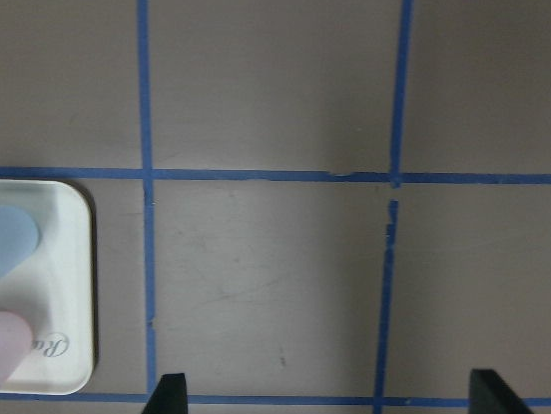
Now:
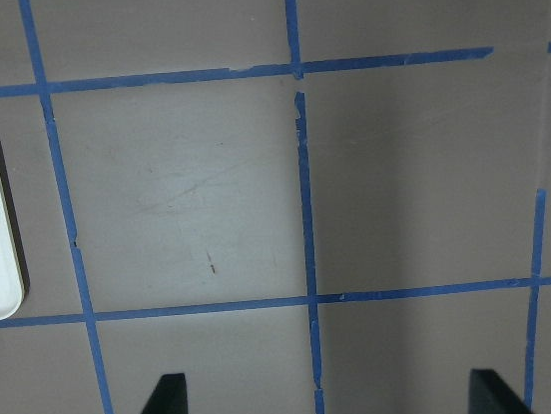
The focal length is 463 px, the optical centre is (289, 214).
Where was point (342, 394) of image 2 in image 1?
out of view
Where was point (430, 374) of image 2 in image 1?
out of view
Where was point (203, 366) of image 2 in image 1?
out of view
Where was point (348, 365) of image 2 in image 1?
out of view
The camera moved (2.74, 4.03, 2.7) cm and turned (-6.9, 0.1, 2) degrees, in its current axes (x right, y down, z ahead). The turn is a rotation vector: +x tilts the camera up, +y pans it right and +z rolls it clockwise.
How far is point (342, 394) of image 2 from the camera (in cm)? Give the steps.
Same point in image 1: out of view, so can't triangulate
Depth by eye ≈ 53.4 cm
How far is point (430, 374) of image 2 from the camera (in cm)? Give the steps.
Same point in image 1: out of view, so can't triangulate
Depth by eye ≈ 53.0 cm
